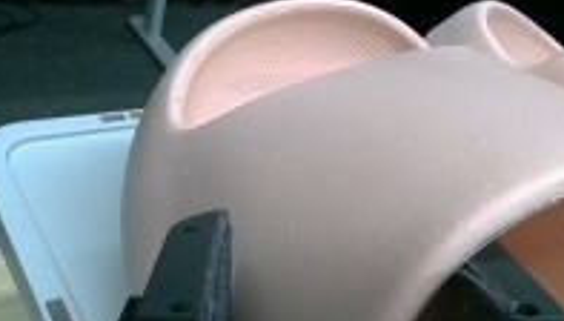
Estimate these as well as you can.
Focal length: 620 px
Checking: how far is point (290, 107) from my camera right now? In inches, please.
5.5 inches
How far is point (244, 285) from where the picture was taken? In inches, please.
4.2 inches
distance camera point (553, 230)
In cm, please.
16.6 centimetres
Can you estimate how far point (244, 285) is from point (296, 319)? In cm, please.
1.7 centimetres
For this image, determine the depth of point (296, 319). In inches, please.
3.6 inches
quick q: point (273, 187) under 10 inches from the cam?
yep
